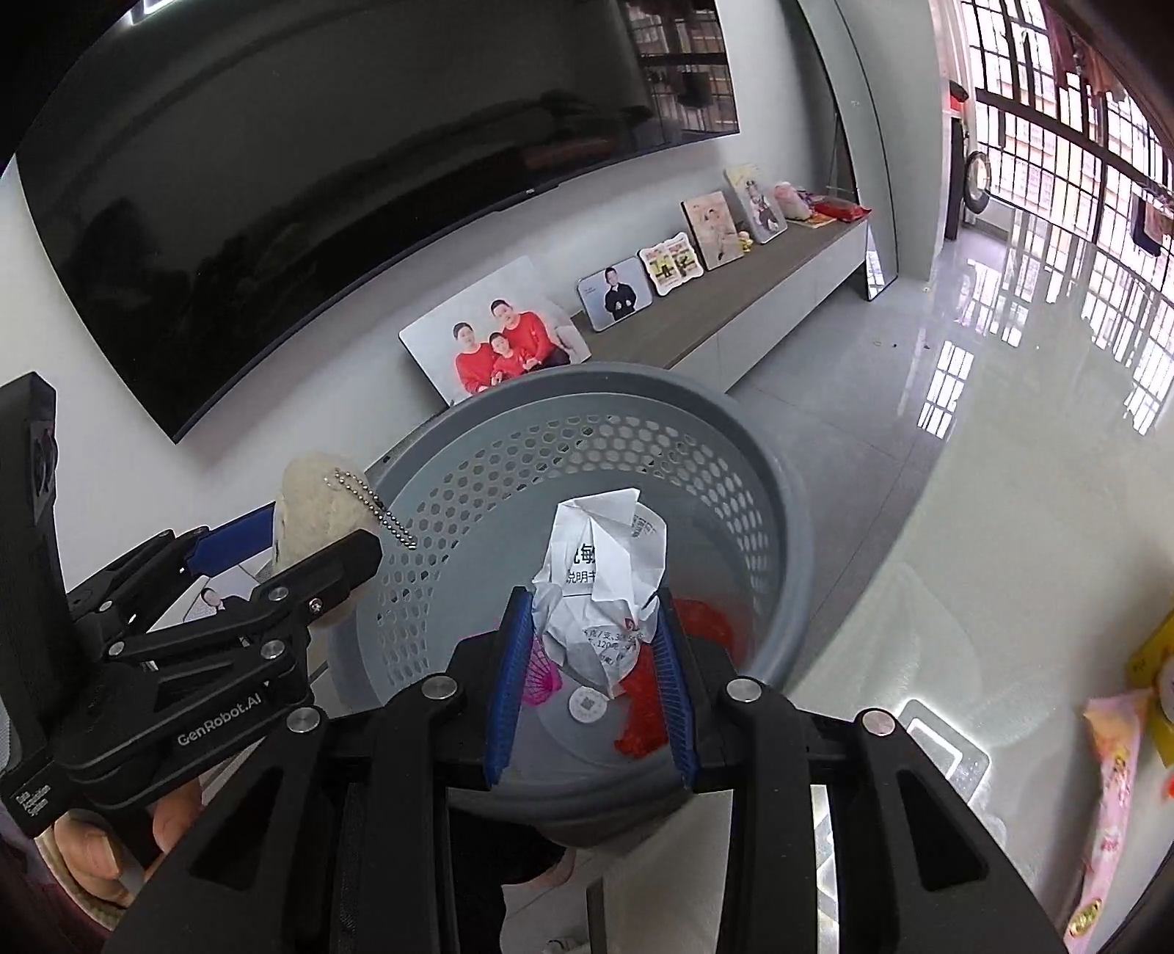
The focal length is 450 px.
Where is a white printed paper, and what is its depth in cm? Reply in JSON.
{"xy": [596, 604], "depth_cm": 10.2}
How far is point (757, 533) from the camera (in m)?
0.242
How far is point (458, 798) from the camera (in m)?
0.146
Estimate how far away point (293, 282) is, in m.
0.495
